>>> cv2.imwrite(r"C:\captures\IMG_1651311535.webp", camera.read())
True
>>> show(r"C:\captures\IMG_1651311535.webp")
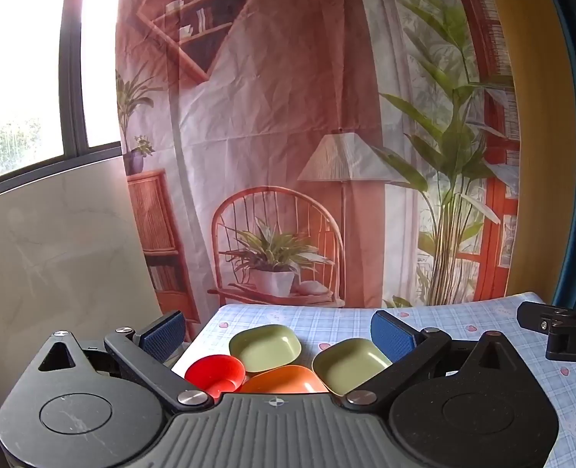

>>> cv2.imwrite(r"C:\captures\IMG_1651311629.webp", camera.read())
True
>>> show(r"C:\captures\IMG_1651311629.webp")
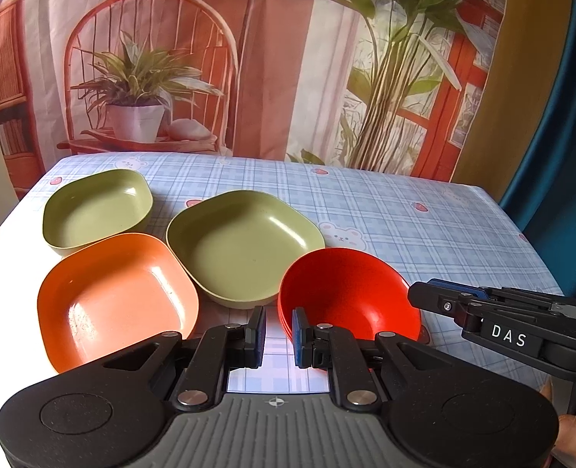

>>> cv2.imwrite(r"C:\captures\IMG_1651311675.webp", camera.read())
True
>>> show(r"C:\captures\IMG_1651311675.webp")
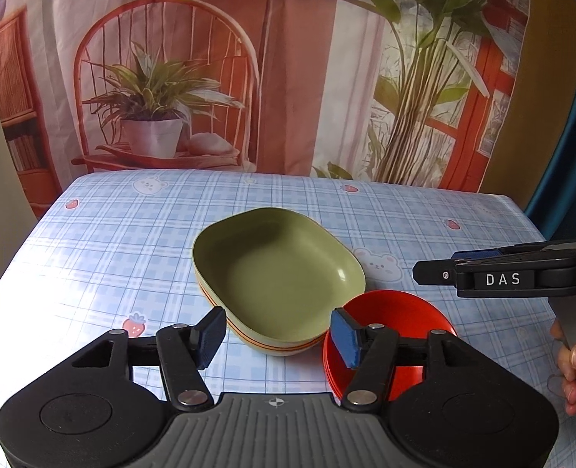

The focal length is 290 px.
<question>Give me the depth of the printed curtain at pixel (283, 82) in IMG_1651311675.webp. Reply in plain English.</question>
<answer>Close to 44.5 cm.</answer>
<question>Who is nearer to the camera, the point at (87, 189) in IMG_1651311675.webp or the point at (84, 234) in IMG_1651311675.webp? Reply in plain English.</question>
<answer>Looks like the point at (84, 234) in IMG_1651311675.webp.</answer>
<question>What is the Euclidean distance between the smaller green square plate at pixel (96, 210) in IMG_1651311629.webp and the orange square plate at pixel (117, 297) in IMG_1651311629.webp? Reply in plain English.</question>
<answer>Roughly 14.9 cm.</answer>
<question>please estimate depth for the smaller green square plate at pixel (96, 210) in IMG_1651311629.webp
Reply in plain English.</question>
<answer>I'd say 30.8 cm.</answer>
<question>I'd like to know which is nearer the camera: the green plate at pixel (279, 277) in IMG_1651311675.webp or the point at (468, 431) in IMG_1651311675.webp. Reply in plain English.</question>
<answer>That would be the point at (468, 431) in IMG_1651311675.webp.</answer>
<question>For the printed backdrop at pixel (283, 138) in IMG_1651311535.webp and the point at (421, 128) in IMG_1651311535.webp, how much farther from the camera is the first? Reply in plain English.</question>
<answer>That's about 10.4 cm.</answer>
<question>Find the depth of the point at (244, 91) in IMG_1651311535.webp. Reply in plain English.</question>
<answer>Maybe 70.7 cm.</answer>
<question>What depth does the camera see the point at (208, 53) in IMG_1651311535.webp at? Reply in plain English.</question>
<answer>It's about 68.2 cm away.</answer>
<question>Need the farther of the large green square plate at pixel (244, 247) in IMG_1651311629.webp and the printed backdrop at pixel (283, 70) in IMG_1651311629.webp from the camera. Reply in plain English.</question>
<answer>The printed backdrop is further.</answer>
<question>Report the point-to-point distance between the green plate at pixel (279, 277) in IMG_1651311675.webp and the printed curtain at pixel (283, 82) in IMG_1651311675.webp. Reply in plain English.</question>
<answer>I get 34.3 cm.</answer>
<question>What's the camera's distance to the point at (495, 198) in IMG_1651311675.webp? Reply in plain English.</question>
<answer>I'd say 51.1 cm.</answer>
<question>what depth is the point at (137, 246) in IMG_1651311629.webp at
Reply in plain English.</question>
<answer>About 25.2 cm.</answer>
